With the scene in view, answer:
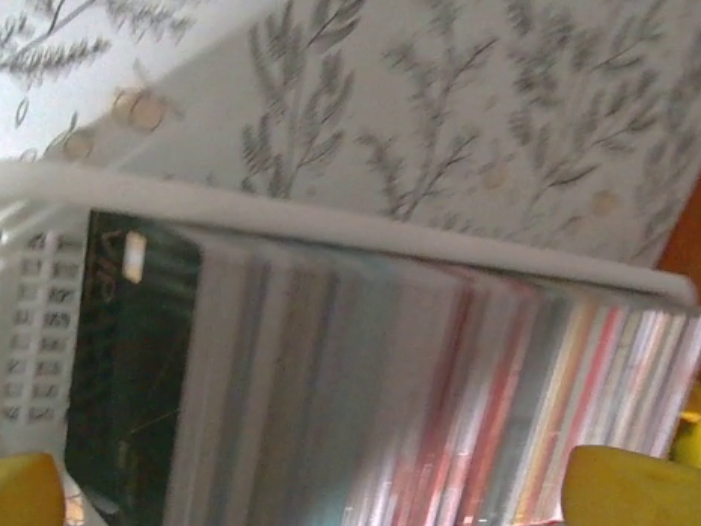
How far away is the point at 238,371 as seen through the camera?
0.131 m

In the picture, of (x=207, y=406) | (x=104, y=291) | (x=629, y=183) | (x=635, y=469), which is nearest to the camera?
(x=635, y=469)

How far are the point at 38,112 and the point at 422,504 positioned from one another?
0.500 feet

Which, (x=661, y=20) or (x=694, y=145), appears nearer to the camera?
(x=661, y=20)

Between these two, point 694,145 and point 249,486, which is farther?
point 694,145

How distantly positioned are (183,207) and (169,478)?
0.062 metres

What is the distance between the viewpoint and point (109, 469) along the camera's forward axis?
15.1 centimetres

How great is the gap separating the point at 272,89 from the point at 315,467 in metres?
0.108

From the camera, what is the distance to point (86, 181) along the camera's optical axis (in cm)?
11.7

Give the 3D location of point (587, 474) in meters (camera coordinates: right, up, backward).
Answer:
(0.034, -0.030, -0.087)

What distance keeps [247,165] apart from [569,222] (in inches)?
5.90

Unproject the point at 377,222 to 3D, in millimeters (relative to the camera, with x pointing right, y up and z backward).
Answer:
(7, 11, -158)

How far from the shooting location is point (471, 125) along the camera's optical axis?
0.217 meters

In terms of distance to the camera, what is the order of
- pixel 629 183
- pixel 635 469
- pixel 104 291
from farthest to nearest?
pixel 629 183
pixel 104 291
pixel 635 469

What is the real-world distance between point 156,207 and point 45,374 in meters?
0.074

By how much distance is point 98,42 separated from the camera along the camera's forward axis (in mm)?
146

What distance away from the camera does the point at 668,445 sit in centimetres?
24.3

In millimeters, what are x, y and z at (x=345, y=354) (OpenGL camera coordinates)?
(-1, -22, -145)

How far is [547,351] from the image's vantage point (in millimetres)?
185

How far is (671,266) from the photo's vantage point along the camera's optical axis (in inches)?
11.67

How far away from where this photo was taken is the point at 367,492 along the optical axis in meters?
0.163

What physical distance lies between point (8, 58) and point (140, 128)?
0.036 meters

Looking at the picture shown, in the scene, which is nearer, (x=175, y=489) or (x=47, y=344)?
(x=175, y=489)
